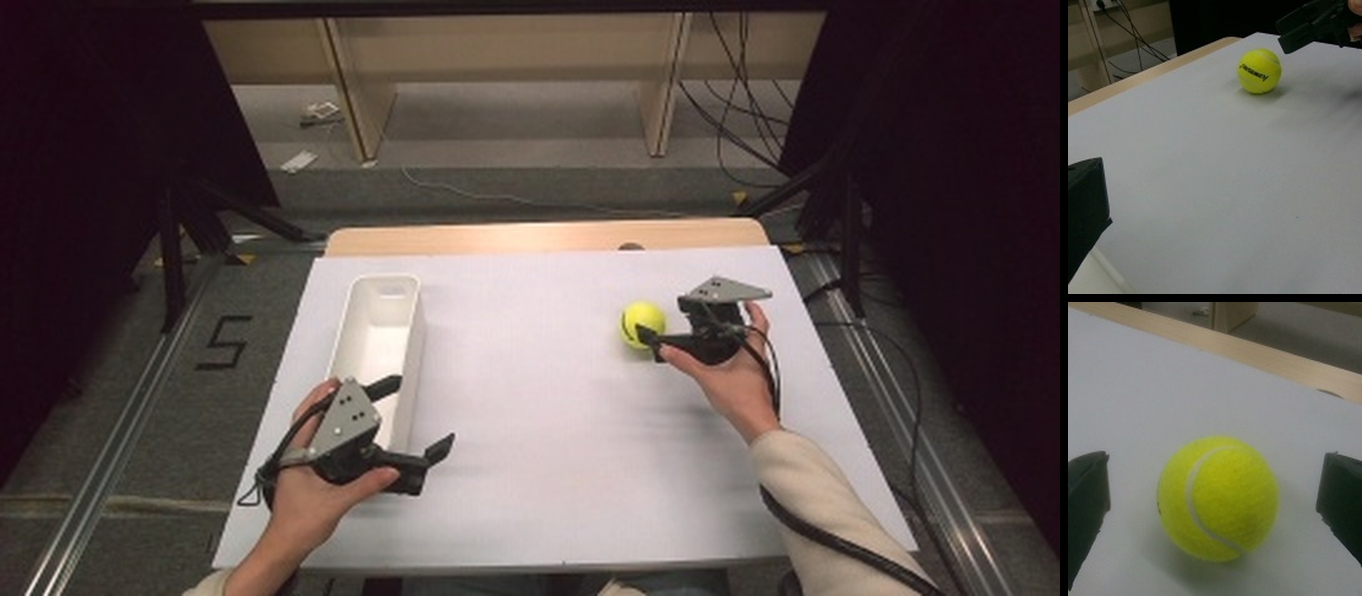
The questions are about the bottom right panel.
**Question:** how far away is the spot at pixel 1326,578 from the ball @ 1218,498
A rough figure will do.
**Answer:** 9 centimetres

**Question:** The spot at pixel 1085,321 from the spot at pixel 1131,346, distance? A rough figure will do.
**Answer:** 11 centimetres

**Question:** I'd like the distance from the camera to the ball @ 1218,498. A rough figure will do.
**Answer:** 12 centimetres

